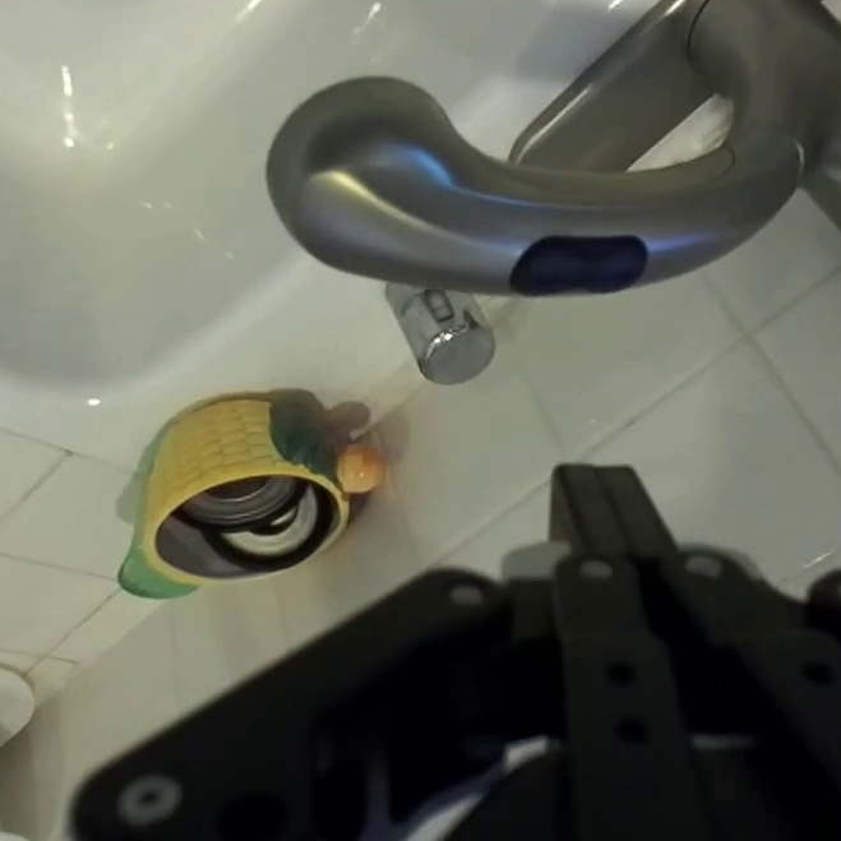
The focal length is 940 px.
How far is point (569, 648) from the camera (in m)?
0.10
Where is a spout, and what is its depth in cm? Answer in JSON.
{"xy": [454, 218], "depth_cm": 23.5}
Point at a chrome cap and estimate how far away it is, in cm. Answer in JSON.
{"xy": [454, 345], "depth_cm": 46.8}
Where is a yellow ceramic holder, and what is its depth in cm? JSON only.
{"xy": [225, 461], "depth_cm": 49.7}
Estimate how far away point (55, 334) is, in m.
0.52
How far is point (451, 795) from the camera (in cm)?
11.7
